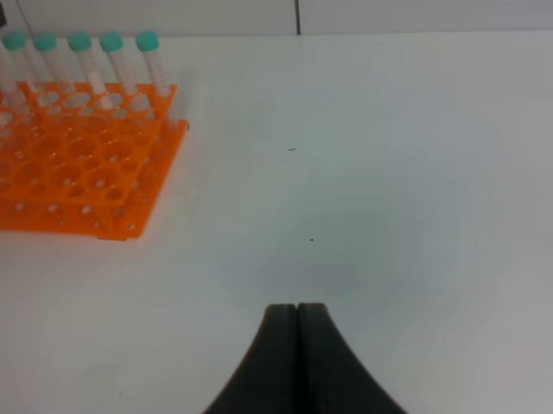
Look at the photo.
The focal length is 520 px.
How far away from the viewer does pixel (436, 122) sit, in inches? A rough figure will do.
22 inches
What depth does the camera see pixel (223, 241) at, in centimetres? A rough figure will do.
48 centimetres
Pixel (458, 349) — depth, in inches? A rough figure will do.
16 inches
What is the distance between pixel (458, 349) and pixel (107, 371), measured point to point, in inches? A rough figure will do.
11 inches
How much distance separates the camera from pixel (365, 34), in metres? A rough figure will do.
0.70 metres
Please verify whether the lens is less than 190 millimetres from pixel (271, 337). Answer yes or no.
Yes
